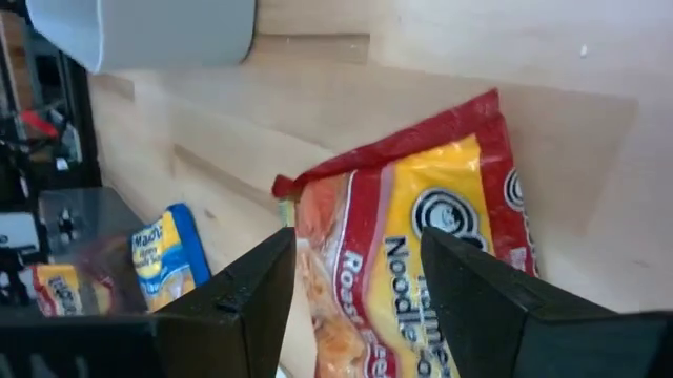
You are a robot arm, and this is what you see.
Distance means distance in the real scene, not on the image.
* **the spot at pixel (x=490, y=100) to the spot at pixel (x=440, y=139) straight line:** 22 mm
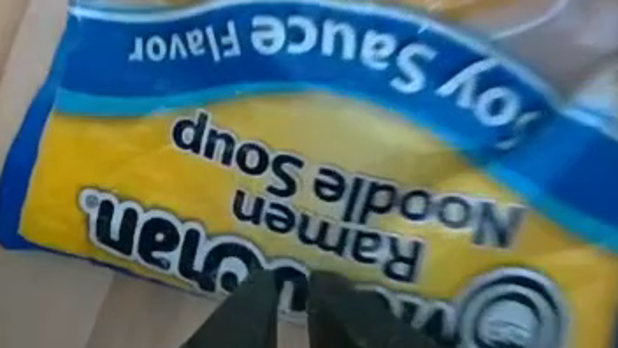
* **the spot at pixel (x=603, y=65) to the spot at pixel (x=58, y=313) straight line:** 133 mm
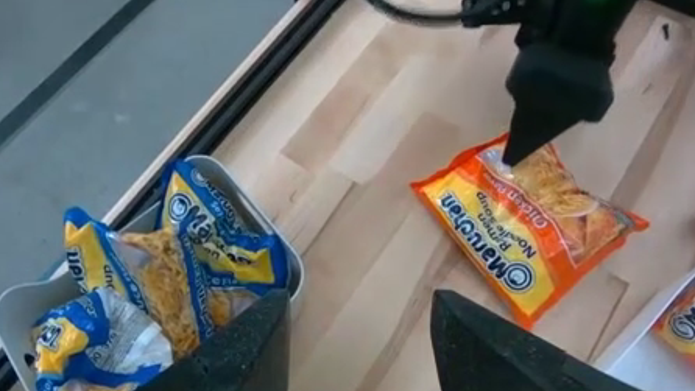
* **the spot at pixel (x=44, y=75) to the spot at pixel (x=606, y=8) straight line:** 1766 mm
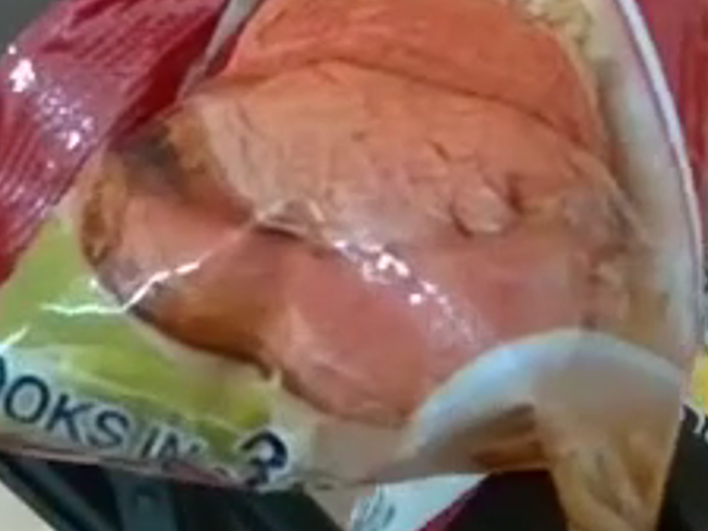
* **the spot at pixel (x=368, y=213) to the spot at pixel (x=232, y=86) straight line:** 14 mm
